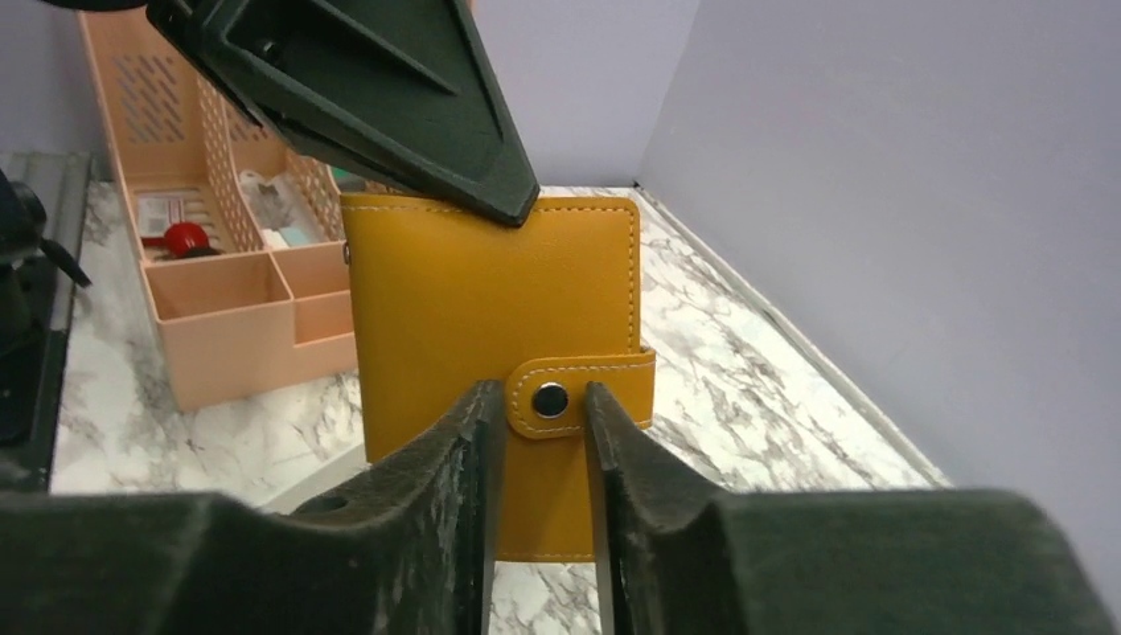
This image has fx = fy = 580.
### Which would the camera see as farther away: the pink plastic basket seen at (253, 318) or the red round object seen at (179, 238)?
the red round object

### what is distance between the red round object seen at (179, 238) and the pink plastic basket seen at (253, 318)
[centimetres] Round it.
18 centimetres

